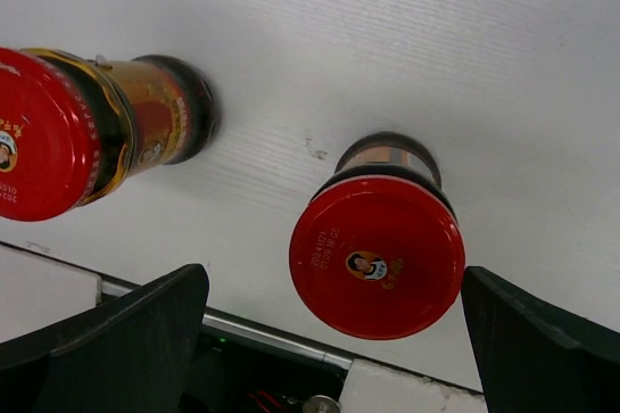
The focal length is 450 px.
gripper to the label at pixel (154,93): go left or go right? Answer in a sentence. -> Relative to the gripper, the label at pixel (154,93) is on the left.
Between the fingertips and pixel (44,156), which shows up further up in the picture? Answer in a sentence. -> Pixel (44,156) is further up in the picture.
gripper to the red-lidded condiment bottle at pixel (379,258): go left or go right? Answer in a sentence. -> Relative to the gripper, the red-lidded condiment bottle at pixel (379,258) is on the right.
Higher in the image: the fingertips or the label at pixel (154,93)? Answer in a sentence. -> The label at pixel (154,93) is higher in the image.
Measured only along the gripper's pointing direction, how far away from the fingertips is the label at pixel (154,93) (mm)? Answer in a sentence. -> The forward offset of the label at pixel (154,93) from the gripper's fingertips along the gripper's pointing direction is 102 mm.
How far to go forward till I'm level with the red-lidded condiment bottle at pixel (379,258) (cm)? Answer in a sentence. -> For the fingertips to be even with the red-lidded condiment bottle at pixel (379,258), the arm must advance 1.0 cm.
